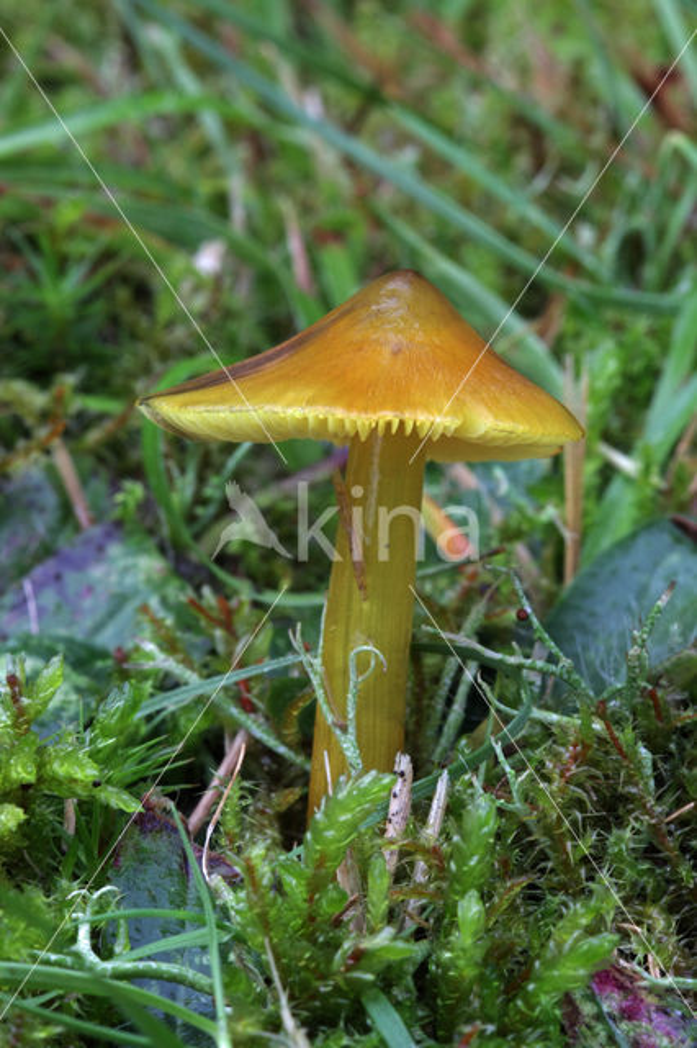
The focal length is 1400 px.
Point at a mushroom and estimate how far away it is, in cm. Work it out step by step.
Position in the image: (390, 438)
Opposite edges: (311, 811), (390, 275)
Apparent span = sqrt((390 - 311)^2 + (811 - 275)^2) = 542 px
Physical span: about 5.1 cm
Depth = focal length * physical span / apparent span = 1400 * 5.1 / 542 = 13.2 cm
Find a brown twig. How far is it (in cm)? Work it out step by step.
Position in the image: (398, 808)
Opposite edges: (390, 873), (406, 754)
Apparent span = sqrt((406 - 390)^2 + (873 - 754)^2) = 120 px
Physical span: about 1.1 cm
Depth = focal length * physical span / apparent span = 1400 * 1.1 / 120 = 12.8 cm
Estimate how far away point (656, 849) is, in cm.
13.7
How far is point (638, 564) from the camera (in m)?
0.162
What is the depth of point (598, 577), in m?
0.162
